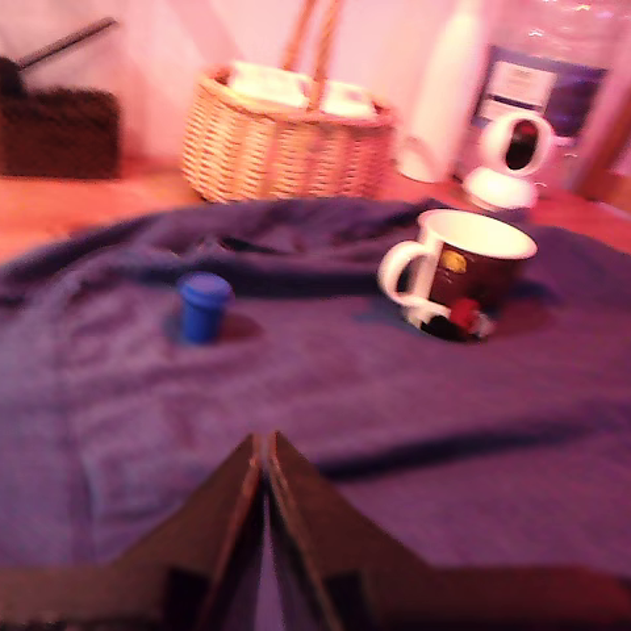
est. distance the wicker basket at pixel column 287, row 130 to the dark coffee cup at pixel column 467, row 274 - 8.7 inches
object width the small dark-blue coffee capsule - 1.2 inches
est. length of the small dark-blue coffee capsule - 1.9 inches
